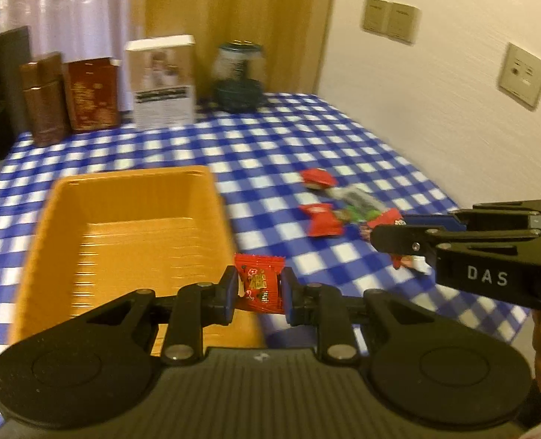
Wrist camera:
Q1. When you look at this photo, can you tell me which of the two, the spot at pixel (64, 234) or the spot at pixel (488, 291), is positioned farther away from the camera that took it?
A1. the spot at pixel (64, 234)

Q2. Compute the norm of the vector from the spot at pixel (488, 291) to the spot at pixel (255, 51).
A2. 24.1 in

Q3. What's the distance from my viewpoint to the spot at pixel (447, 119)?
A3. 17.3 in

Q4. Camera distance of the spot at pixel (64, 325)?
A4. 2.4 in

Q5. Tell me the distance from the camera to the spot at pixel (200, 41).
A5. 21.9 in

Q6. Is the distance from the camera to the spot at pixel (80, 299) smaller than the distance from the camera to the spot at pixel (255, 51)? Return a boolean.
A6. true

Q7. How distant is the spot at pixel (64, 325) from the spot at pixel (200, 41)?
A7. 27.0 in

